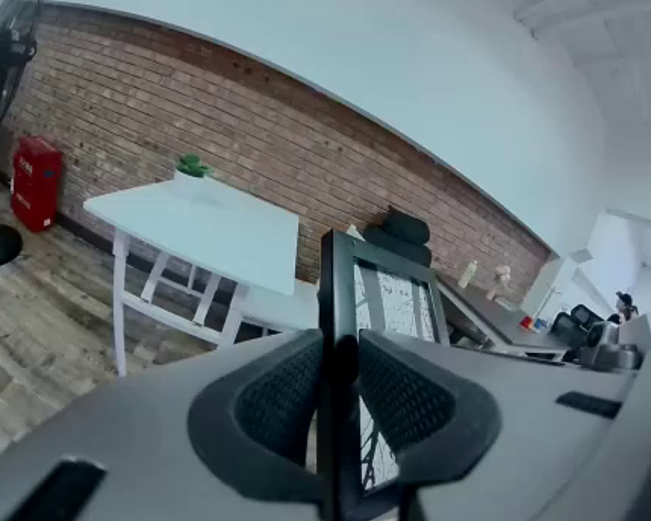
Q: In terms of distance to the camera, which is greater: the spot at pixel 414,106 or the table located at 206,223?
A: spot at pixel 414,106
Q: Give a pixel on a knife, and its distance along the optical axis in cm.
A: Not in this picture
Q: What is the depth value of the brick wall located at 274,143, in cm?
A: 112.2
